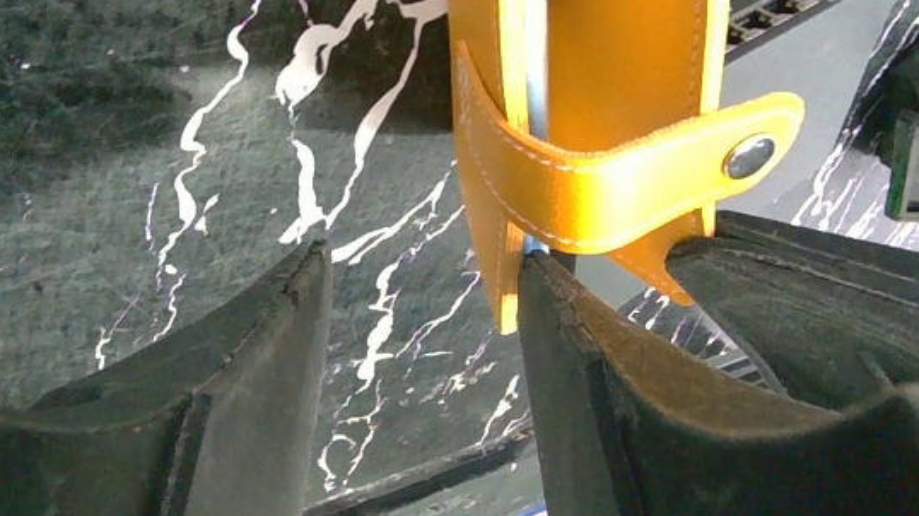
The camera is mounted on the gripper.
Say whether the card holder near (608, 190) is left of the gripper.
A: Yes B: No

B

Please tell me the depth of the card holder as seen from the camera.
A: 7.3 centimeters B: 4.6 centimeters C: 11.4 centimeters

C

